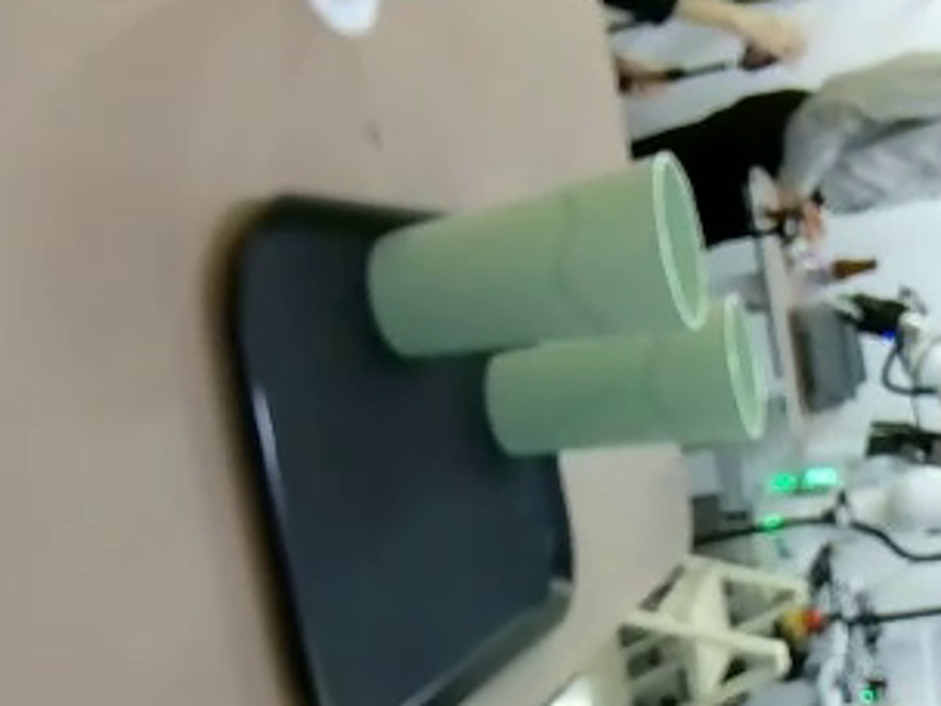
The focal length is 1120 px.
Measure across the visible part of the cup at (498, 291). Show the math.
Real size ≈ 17.5 cm
Edges: (380, 326), (701, 233)
Apparent size = √((701 − 380)² + (326 − 233)²) = 334 px
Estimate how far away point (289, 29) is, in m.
0.517
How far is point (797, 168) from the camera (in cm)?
242.3
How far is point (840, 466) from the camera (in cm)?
329.9
